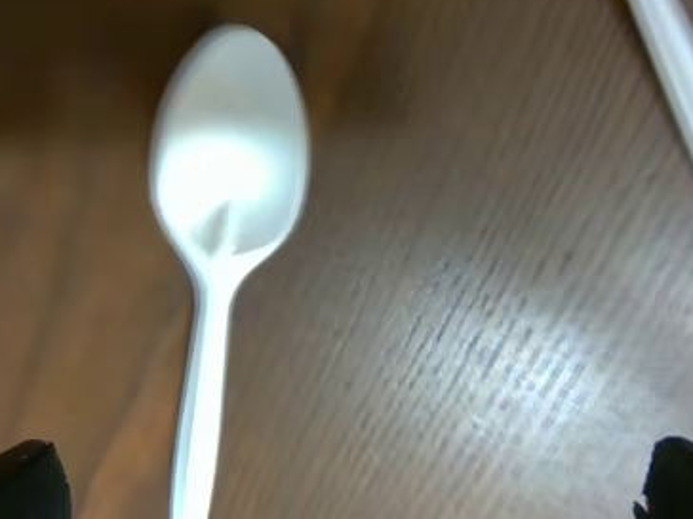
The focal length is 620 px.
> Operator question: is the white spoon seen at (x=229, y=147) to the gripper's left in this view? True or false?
True
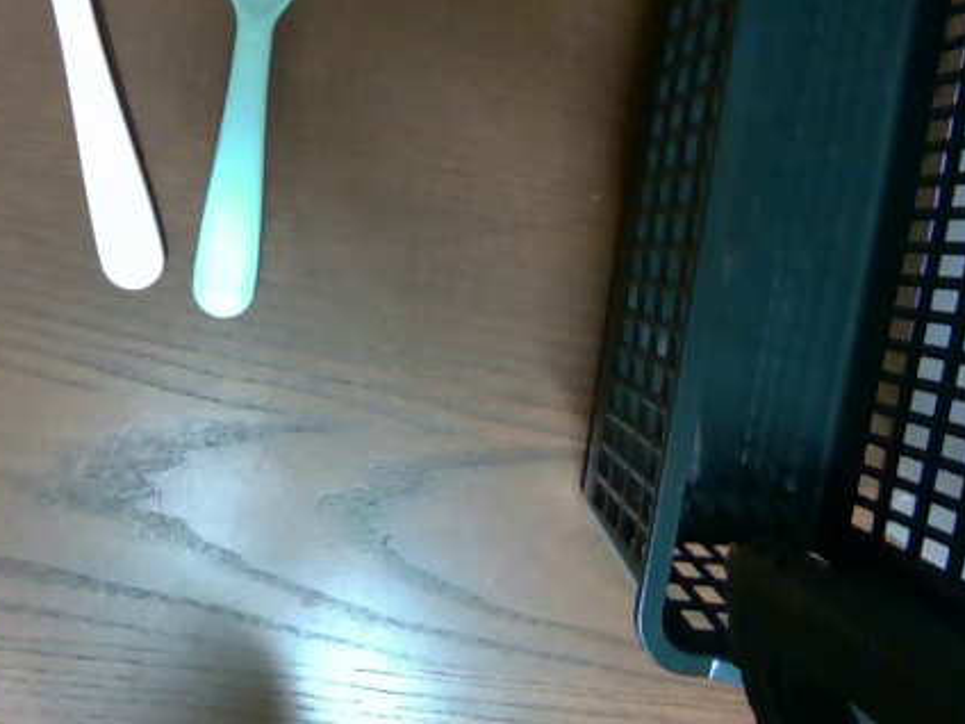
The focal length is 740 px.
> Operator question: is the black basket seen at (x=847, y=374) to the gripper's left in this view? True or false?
False
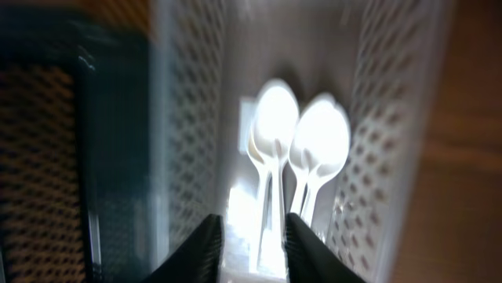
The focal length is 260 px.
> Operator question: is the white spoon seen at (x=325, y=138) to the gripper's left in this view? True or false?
False
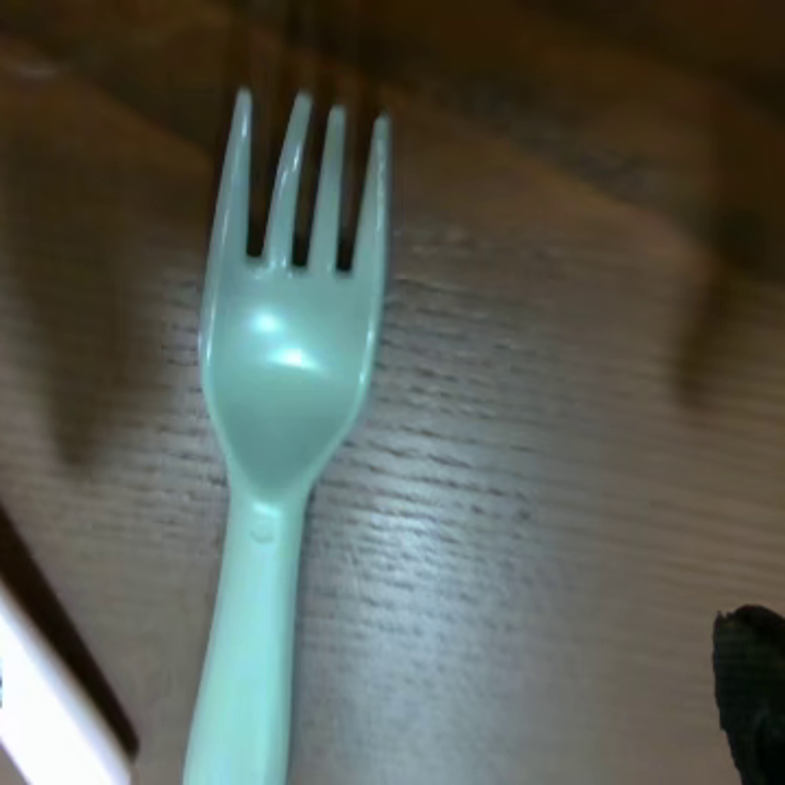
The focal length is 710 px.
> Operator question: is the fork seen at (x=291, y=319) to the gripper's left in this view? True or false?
True
